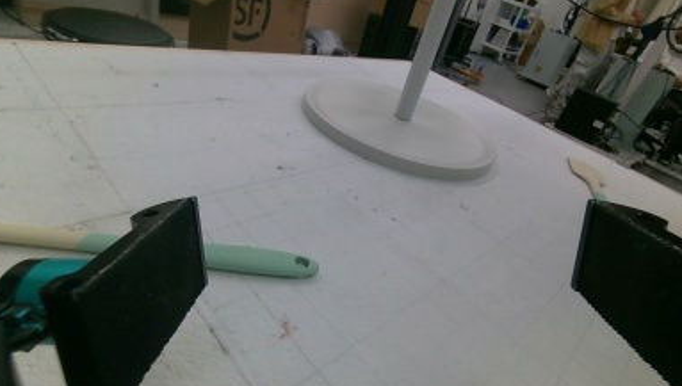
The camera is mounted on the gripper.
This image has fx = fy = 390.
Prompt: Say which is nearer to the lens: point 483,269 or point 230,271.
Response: Point 230,271 is closest.

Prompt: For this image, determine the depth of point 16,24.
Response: The camera is 1729mm from point 16,24.

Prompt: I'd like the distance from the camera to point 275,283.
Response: Roughly 190mm from the viewpoint.

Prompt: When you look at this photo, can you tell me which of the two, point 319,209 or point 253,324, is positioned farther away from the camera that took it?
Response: Point 319,209, I'd say.

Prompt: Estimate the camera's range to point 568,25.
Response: About 3911mm from the camera.

